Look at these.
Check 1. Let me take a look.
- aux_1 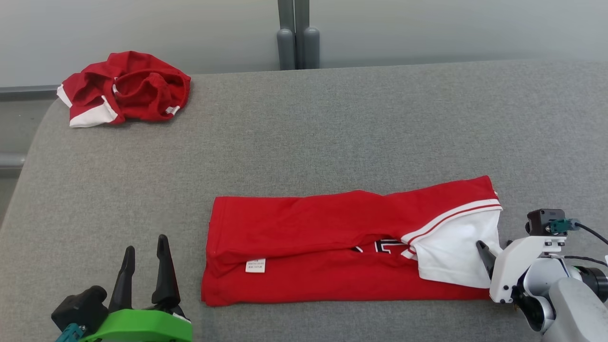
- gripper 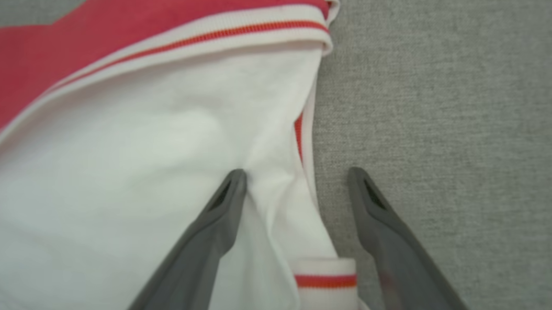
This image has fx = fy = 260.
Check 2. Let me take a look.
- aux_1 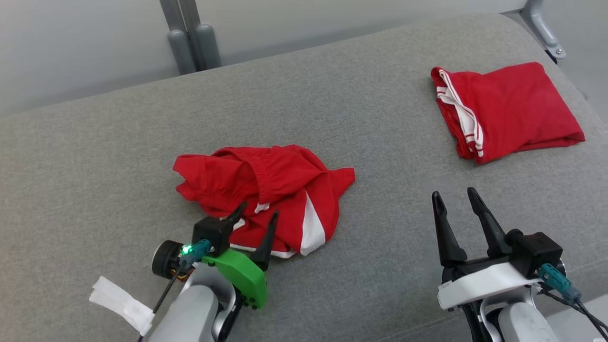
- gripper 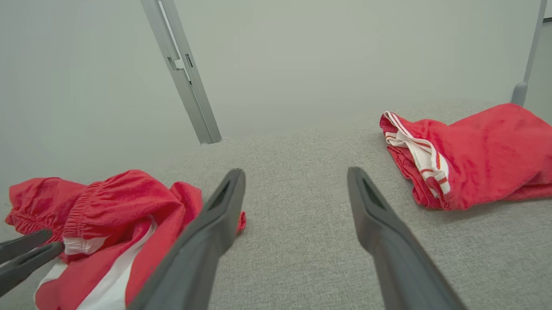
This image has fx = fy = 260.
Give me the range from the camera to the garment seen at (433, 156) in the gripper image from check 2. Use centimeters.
That's 24.4 cm.

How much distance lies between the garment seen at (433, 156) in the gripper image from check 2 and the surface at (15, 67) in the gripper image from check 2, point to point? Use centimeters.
It comes to 101.0 cm.

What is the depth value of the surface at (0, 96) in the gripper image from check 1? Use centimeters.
Roughly 12.0 cm from the viewpoint.

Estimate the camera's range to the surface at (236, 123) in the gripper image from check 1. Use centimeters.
I'd estimate 10.3 cm.

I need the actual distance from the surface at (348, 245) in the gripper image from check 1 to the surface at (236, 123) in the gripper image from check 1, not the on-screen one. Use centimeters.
Somewhere around 6.3 cm.

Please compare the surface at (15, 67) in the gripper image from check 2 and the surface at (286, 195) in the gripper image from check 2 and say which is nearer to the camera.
The surface at (286, 195) in the gripper image from check 2 is closer.

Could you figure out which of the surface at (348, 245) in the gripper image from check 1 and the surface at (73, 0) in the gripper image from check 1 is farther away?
The more distant is the surface at (73, 0) in the gripper image from check 1.

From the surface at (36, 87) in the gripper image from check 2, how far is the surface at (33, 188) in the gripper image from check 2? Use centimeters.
Somewhere around 66.9 cm.

